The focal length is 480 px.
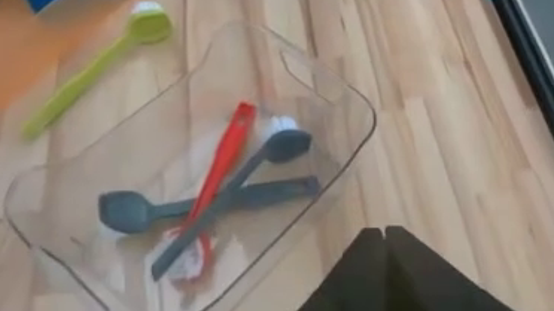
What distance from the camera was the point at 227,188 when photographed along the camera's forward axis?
1.495 feet

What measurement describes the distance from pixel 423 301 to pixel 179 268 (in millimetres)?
363

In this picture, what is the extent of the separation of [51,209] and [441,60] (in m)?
0.438

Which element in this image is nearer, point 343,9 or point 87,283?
point 87,283

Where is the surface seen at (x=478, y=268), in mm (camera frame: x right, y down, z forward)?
(188, 105, 427)

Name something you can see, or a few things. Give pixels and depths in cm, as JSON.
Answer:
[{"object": "grey brush", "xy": [233, 186], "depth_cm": 45.5}]

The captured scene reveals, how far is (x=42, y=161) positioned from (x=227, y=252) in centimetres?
20.7

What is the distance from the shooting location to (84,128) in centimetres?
52.0

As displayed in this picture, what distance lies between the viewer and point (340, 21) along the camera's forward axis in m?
0.586

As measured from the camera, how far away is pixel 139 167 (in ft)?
1.613

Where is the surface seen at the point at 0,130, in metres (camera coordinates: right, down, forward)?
(-0.273, -0.025, 0.521)

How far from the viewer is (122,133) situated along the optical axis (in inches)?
16.87

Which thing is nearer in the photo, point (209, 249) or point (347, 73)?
point (209, 249)

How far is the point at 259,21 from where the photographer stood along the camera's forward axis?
58.9 cm

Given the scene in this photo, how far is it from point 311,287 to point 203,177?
151 mm

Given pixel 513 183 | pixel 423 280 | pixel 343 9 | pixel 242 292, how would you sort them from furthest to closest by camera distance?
pixel 343 9
pixel 513 183
pixel 242 292
pixel 423 280

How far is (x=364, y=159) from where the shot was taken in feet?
1.608

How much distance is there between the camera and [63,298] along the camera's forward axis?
0.432m
